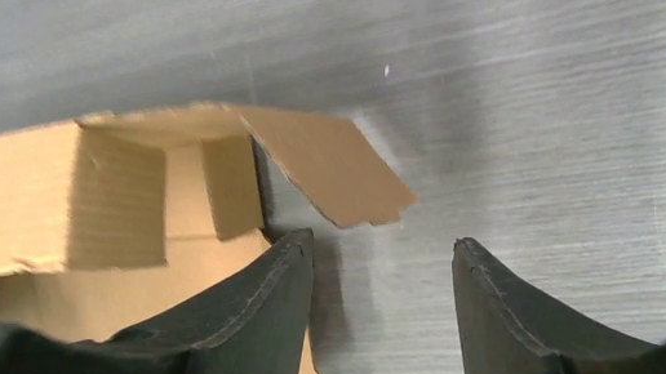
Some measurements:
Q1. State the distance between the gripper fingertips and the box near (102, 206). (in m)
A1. 0.091 m.

